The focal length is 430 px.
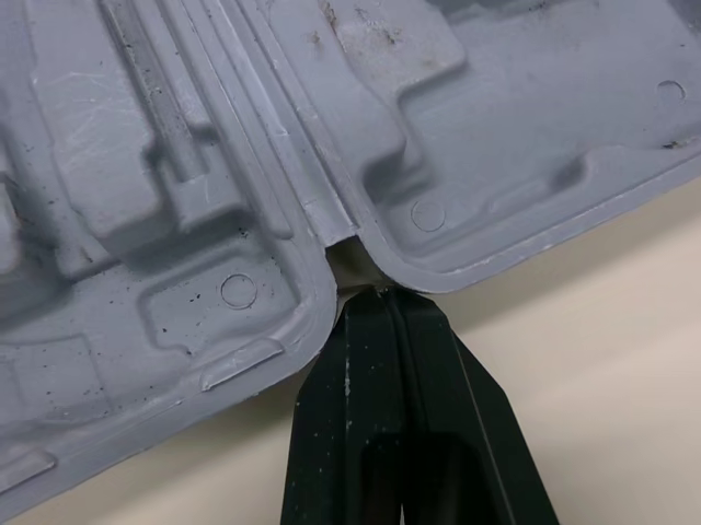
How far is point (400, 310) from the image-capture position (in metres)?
0.08

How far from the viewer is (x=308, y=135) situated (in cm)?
9.2

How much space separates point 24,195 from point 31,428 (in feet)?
0.16

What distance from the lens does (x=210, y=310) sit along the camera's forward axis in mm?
98

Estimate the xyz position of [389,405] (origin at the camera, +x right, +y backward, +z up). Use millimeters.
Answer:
(5, -60, -20)

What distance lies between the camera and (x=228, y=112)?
0.305 feet

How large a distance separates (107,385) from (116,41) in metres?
0.08

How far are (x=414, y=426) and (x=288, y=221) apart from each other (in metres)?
0.05

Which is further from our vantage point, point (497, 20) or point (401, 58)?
point (497, 20)

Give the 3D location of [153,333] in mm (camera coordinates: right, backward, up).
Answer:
(-45, -98, -16)

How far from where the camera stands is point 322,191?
0.09 metres

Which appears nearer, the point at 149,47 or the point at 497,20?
the point at 149,47

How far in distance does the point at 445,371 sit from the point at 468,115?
7.6 centimetres

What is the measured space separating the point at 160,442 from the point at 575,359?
9.7cm

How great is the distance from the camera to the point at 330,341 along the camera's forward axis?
3.05 inches

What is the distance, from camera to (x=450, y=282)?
3.28 inches

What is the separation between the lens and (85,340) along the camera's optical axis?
3.81 inches

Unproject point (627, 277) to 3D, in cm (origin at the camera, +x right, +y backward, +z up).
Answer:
(7.3, -11.2, -0.3)

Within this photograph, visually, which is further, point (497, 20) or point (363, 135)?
point (497, 20)

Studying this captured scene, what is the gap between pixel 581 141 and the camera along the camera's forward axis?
0.380 ft
